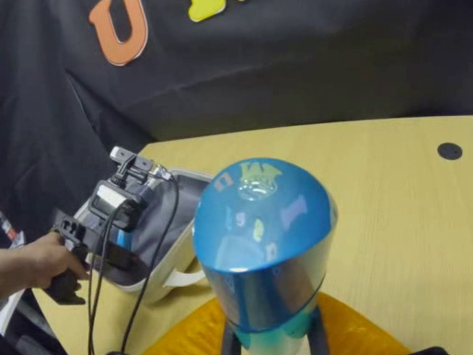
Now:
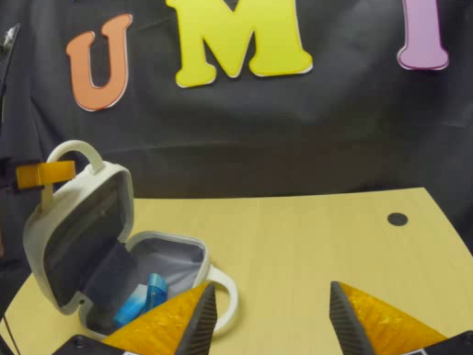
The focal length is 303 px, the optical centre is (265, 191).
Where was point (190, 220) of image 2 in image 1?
[222, 153]
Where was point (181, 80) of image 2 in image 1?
[194, 15]
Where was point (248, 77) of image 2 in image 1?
out of view
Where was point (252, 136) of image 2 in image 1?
[278, 60]
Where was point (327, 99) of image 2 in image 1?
[349, 6]
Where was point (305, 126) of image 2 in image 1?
[332, 43]
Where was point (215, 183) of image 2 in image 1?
[251, 114]
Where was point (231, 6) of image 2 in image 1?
out of view
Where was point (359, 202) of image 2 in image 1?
[407, 129]
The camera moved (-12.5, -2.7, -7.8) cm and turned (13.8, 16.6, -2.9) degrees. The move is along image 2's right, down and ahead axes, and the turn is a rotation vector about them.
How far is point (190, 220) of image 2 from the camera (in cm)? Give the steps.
Match in image 1: (222, 153)
Lens distortion: too large to triangulate
Depth ≈ 80.6 cm
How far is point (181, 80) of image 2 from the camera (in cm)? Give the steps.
Match in image 1: (194, 15)
Lens distortion: too large to triangulate
Depth ≈ 75.3 cm
